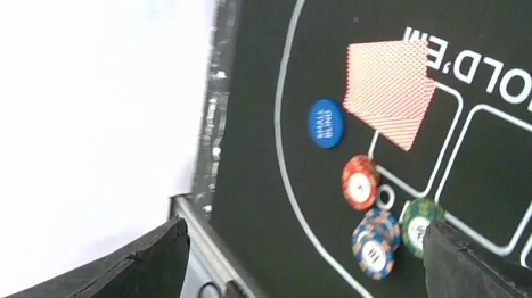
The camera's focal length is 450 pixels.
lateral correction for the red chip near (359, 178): right
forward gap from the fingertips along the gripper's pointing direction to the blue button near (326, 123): 25 cm
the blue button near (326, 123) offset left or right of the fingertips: right 2 cm
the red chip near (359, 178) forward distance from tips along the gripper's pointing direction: 18 cm
